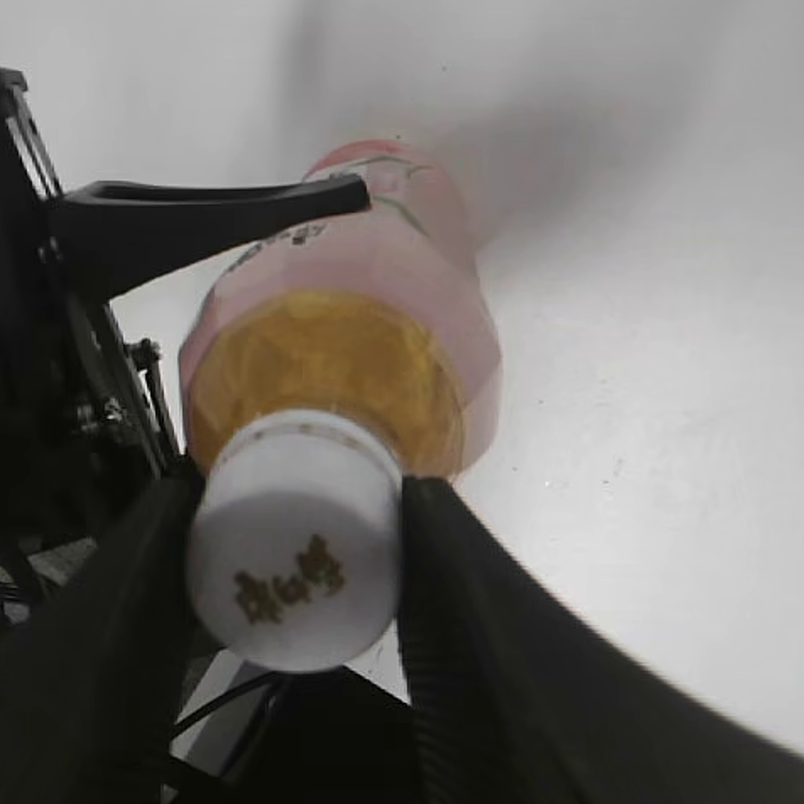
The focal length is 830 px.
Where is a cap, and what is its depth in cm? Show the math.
Pixel: (296, 539)
Endpoints: (291, 673), (297, 411)
Apparent size = sqrt((297 - 291)**2 + (673 - 411)**2) = 262 px
True size ~ 3.6 cm
Depth = focal length * true size / apparent size = 830 * 3.6 / 262 = 11.4 cm
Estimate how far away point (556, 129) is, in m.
0.299
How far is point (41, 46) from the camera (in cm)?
41.0
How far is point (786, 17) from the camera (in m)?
0.259
